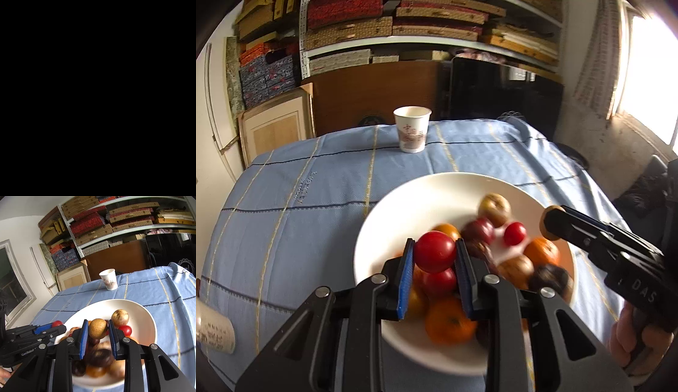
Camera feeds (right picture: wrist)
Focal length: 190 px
[INFO] the white paper cup at column 412, row 128 grip opening: 6.1 cm
[INFO] farther target (the round red tomato at column 435, row 255, the white oval ceramic bowl at column 407, row 211): The white oval ceramic bowl
[INFO] the blue checked tablecloth at column 286, row 216 depth estimate: 22.8 cm
[INFO] the white paper cup at column 412, row 128 camera depth: 33.3 cm
